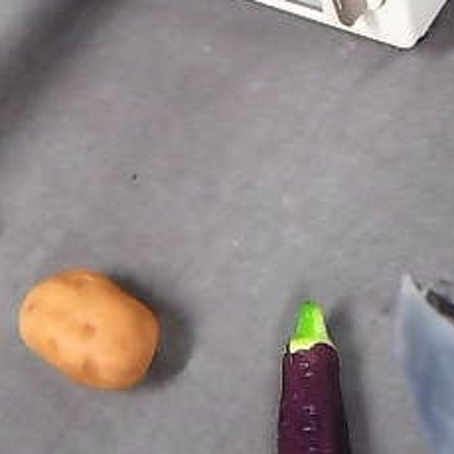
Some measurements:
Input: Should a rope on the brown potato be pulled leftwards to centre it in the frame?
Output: no
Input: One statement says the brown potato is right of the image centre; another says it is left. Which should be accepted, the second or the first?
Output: the second
